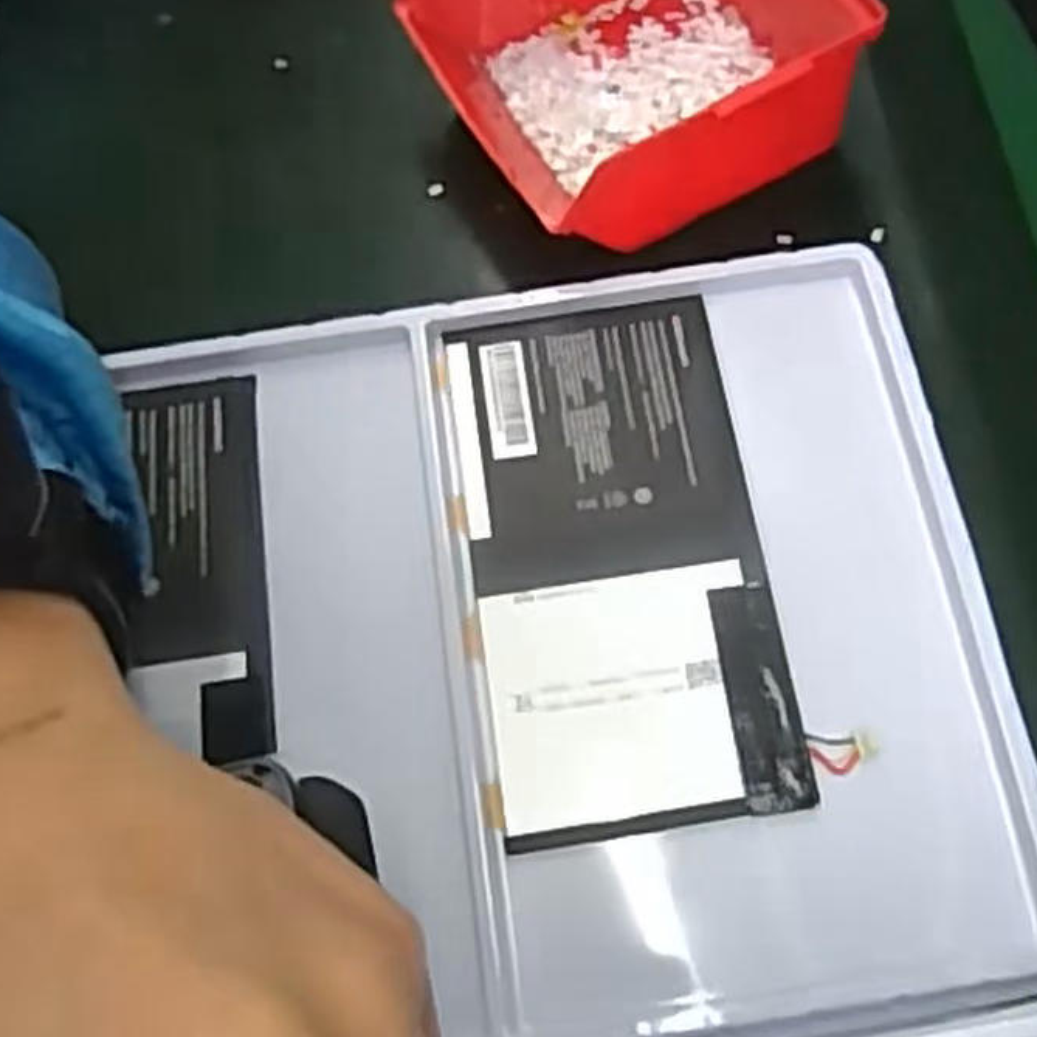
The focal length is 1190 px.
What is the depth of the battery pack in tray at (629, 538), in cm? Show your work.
Edge pixels: (582, 310), (662, 831)
Physical size ≈ 16.8 cm
Size in the image = √((662 - 582)² + (831 - 310)²) = 527 px
Depth = focal length · physical size / size in the image = 1190 · 16.8 / 527 = 37.9 cm
